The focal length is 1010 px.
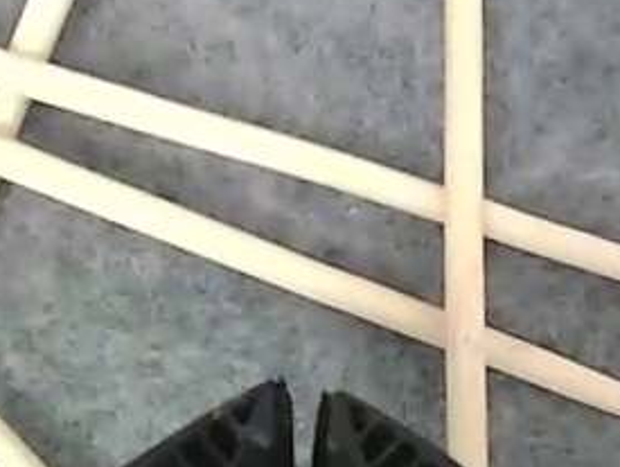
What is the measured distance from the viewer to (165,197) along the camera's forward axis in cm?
16.0

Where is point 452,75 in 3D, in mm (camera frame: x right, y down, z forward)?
(23, -25, 161)

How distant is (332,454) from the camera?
0.395 ft

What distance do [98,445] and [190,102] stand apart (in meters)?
0.054

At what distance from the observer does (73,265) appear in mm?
157

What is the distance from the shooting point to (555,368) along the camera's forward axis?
6.20 inches

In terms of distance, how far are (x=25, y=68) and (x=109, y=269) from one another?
0.032 m

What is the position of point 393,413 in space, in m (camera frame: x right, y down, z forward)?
(0.013, 0.028, 0.158)

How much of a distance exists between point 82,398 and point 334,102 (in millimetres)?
60

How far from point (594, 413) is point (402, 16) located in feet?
0.234

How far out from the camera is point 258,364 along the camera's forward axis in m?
0.157

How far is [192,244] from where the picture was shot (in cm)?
15.3

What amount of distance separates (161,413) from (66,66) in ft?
0.181

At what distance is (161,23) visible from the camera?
0.162 m

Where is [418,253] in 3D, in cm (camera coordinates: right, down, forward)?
(1.7, 0.3, 16.2)

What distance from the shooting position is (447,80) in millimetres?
162

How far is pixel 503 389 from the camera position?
0.160 meters
